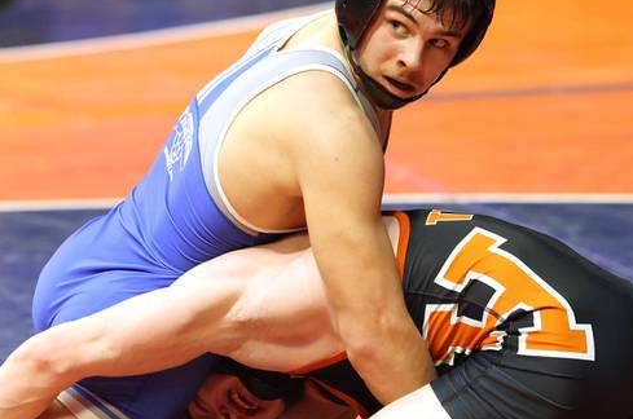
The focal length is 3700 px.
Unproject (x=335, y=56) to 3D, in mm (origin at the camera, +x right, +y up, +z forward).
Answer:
(38, 302, 7276)

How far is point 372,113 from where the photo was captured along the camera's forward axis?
7.27 m

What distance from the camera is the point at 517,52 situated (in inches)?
739

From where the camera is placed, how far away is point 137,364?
7.06 m

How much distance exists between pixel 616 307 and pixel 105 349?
39.6 inches

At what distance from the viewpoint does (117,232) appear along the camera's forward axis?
7.65 m

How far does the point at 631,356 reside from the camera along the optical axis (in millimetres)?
7137

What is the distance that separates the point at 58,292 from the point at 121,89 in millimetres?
9839

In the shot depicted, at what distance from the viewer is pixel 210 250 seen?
7.34 m

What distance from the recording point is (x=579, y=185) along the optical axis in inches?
541

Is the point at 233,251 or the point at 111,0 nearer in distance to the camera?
the point at 233,251

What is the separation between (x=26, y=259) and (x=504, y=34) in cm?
797

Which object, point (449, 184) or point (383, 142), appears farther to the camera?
point (449, 184)

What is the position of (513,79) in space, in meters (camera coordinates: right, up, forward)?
(0.94, 0.62, 17.65)

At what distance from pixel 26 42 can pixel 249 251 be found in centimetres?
1262

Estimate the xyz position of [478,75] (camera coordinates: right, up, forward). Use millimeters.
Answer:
(780, 646, 17836)

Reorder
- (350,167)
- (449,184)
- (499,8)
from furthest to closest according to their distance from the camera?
1. (499,8)
2. (449,184)
3. (350,167)

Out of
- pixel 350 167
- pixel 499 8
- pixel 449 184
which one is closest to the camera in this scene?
pixel 350 167

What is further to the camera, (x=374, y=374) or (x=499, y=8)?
(x=499, y=8)

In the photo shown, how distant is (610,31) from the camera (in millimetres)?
19669

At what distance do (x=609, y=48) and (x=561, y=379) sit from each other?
468 inches

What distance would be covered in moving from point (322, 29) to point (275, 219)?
467mm

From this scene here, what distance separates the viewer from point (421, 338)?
719cm
